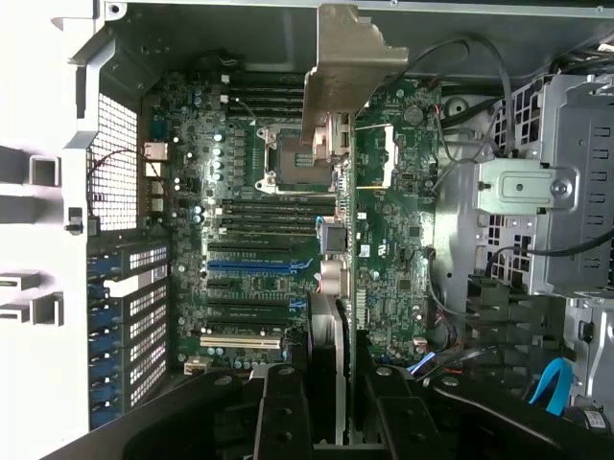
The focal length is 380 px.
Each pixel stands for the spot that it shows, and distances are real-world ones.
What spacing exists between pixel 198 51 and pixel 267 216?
6.81 inches

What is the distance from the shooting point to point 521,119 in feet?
1.187

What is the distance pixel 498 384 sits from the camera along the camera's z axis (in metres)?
0.348

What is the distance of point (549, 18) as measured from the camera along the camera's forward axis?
267 millimetres

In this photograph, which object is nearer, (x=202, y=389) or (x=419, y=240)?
(x=202, y=389)

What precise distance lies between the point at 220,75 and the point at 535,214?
1.100 ft

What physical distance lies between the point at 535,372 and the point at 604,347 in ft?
0.192

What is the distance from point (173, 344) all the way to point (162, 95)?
0.883 ft

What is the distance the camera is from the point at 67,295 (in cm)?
26.4

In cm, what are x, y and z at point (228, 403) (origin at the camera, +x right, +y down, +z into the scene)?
(-2.0, 4.3, 9.5)

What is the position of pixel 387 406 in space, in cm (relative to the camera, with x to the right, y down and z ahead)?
(1.9, 4.1, 8.9)

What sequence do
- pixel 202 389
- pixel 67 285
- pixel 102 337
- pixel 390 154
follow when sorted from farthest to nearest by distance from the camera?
pixel 390 154, pixel 102 337, pixel 67 285, pixel 202 389

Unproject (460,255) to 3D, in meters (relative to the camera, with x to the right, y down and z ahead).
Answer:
(0.175, 0.023, 0.426)

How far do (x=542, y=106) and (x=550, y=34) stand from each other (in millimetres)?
58

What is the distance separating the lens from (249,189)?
0.407 m

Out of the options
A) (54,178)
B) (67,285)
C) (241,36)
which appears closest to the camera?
(67,285)

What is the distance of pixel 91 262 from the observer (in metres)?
0.271

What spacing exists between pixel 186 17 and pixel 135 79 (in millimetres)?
80

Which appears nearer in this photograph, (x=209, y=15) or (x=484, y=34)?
(x=209, y=15)

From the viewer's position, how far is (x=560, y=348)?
337 mm

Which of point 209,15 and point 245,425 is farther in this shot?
point 209,15

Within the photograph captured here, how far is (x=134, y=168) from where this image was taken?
365mm

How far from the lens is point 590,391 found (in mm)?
319
